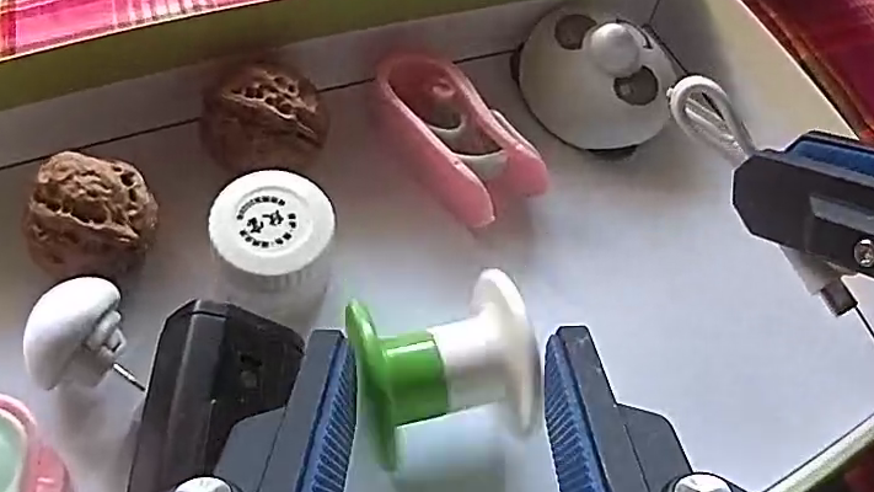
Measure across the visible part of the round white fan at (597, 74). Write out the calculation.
Physical size ≈ 3.7 cm
Opposite edges: (578, 148), (613, 14)
Size in the image = sqrt((613 - 578)^2 + (148 - 14)^2) = 138 px
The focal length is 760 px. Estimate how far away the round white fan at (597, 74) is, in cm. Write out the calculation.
Depth = focal length * physical size / size in the image = 760 * 3.7 / 138 = 20.4 cm
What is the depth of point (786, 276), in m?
0.188
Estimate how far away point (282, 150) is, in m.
0.167
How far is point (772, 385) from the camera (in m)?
0.167
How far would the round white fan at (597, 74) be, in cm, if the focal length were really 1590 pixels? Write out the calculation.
Depth = focal length * physical size / size in the image = 1590 * 3.7 / 138 = 42.6 cm
